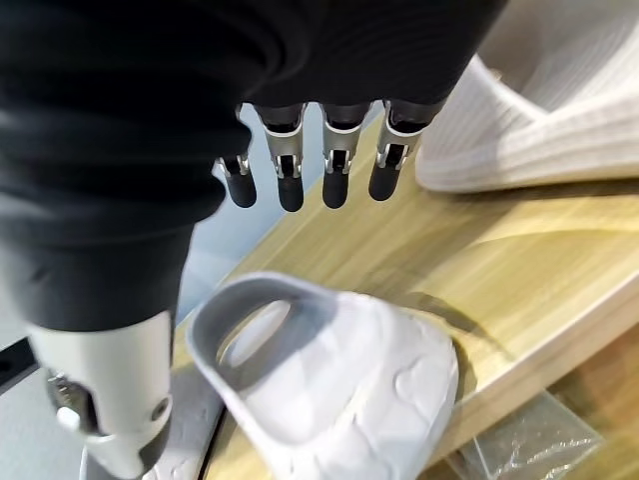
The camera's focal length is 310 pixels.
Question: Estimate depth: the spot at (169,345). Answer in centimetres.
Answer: approximately 7.7 cm

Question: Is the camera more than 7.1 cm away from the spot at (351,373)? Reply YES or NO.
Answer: YES

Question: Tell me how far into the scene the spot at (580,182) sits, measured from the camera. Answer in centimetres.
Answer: approximately 13.3 cm

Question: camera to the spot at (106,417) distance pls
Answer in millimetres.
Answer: approximately 74 mm

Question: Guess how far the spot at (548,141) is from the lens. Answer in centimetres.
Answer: approximately 13.1 cm

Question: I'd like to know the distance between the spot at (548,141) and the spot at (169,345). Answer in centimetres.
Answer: approximately 16.0 cm

